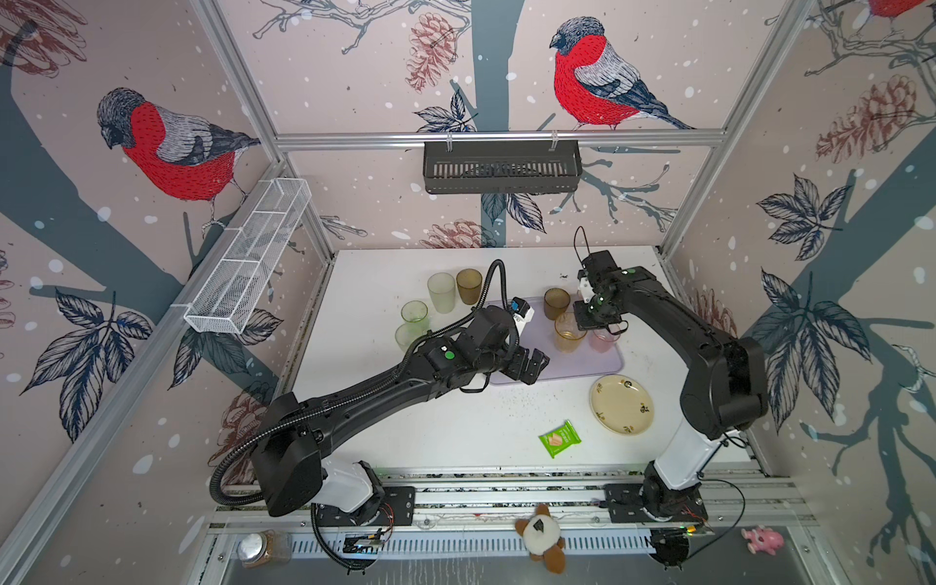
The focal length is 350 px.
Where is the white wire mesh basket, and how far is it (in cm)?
(224, 304), 70.5 cm
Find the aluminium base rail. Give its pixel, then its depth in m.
(401, 490), 0.760 m
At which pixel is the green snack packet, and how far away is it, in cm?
(564, 437), 82.2 cm
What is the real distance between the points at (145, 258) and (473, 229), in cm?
83.2
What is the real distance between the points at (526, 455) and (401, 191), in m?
0.813
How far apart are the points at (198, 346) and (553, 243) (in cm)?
101.8
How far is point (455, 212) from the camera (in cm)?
115.1
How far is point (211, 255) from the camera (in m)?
0.727
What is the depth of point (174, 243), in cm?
69.5
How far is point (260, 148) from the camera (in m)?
0.914
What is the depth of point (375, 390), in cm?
46.9
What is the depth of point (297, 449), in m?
0.394
